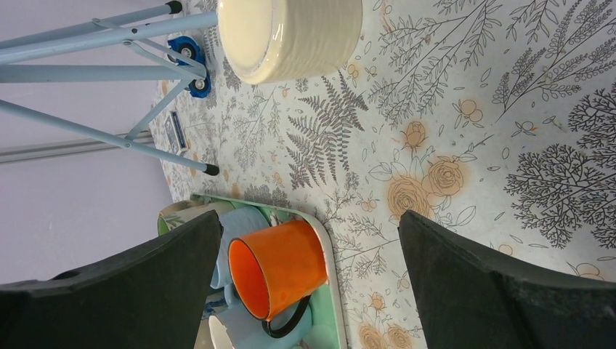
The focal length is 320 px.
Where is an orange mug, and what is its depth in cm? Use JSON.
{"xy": [277, 261], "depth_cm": 30.8}
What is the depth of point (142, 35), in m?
0.315
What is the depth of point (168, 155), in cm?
48.9
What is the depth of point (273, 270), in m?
0.301
